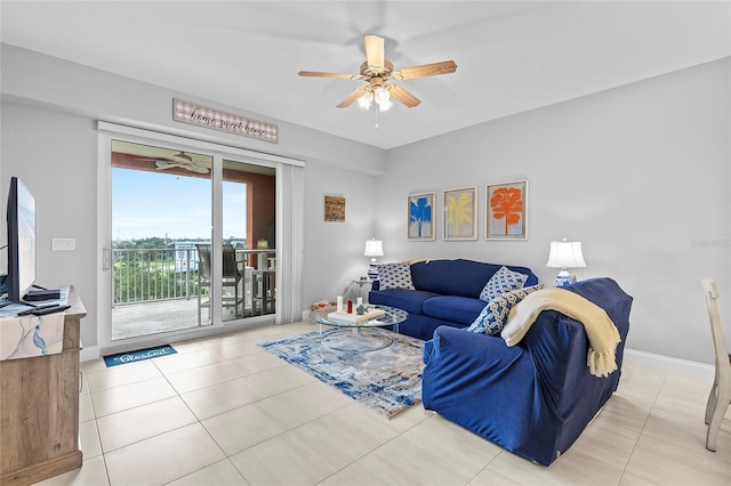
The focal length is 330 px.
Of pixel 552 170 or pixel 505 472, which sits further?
pixel 552 170

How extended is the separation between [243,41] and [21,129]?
218 cm

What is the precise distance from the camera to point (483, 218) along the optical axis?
4.52 metres

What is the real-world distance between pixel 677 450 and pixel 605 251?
2.02m

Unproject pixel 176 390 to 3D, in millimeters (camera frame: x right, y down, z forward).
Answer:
(-1499, 1173, 2656)

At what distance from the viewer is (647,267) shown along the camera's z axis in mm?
3260

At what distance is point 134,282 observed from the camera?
4.36 meters

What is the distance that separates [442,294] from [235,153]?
323 cm

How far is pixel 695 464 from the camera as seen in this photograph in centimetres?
183

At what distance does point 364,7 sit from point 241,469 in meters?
2.89

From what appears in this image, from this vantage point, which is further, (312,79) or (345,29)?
(312,79)

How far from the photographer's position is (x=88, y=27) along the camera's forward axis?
251cm

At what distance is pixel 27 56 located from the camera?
9.12 feet

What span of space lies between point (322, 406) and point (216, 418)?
0.71 m

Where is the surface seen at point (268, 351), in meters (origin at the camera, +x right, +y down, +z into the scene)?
(-1.03, 1.16, 3.56)

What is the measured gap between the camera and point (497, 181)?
172 inches

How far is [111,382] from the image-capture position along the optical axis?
279cm

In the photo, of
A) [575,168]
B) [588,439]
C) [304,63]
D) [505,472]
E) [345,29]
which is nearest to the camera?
[505,472]

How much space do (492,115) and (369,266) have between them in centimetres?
295

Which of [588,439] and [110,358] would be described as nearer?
[588,439]

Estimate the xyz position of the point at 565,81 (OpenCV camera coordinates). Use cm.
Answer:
(197, -159, 329)

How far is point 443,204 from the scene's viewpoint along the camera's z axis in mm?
4969

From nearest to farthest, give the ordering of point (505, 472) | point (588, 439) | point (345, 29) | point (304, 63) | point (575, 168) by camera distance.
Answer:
point (505, 472)
point (588, 439)
point (345, 29)
point (304, 63)
point (575, 168)
